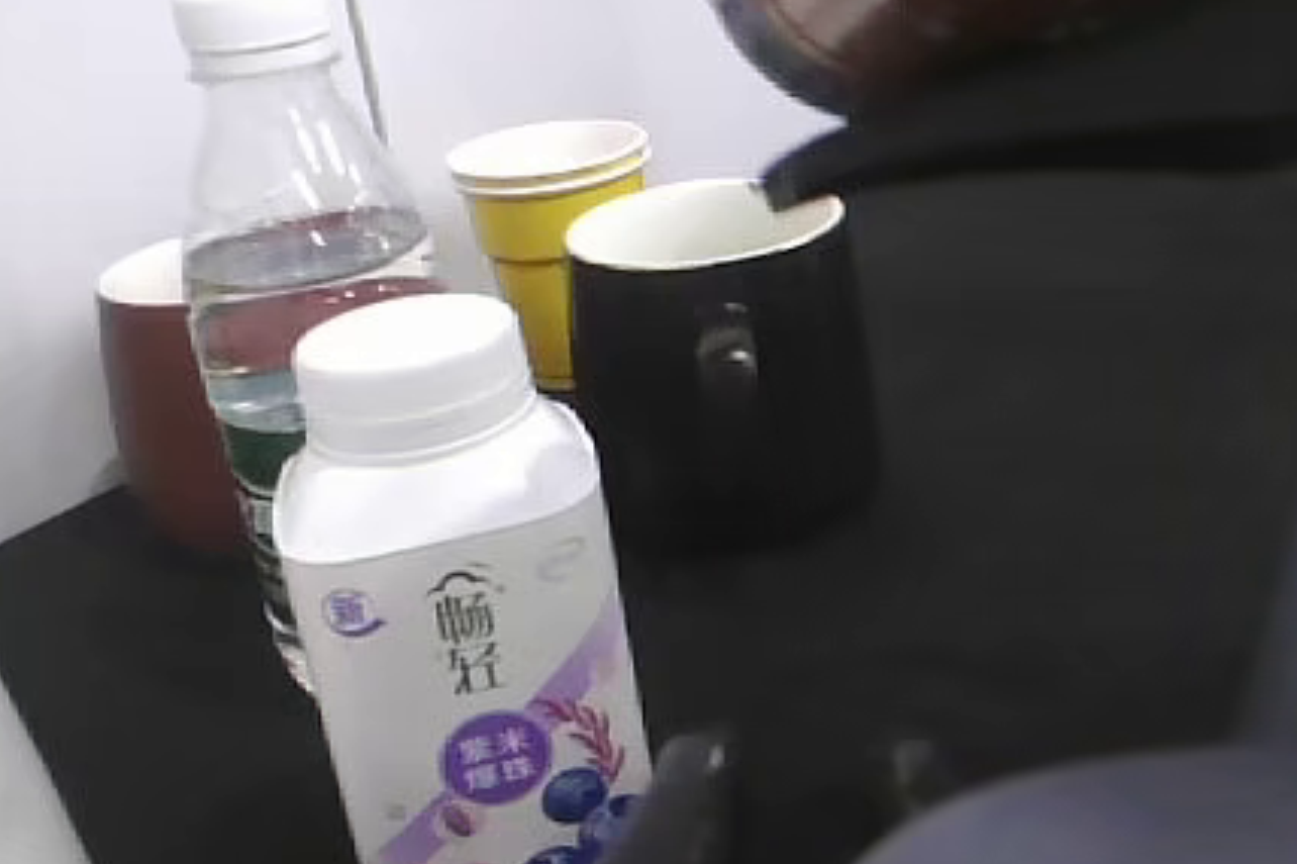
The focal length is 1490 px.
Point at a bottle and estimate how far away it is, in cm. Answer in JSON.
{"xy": [440, 510], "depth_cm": 24.8}
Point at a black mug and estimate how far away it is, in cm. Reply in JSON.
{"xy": [716, 301], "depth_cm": 38.6}
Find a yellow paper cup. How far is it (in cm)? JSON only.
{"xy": [528, 180], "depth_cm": 49.7}
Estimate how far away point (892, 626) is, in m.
0.365
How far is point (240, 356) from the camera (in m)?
0.331
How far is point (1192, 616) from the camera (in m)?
0.354
